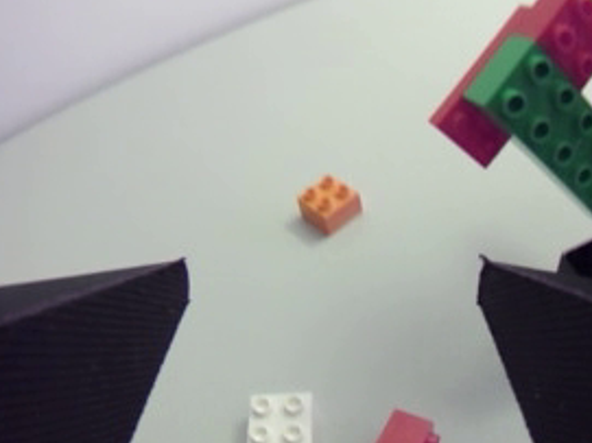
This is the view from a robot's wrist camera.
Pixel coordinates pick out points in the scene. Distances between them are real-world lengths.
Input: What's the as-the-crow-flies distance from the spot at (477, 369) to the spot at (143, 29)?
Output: around 57.8 cm
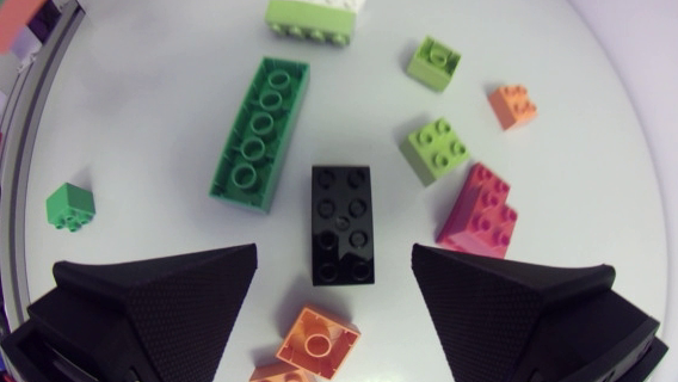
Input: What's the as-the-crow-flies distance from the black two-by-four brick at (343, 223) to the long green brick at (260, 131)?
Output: around 6.7 cm
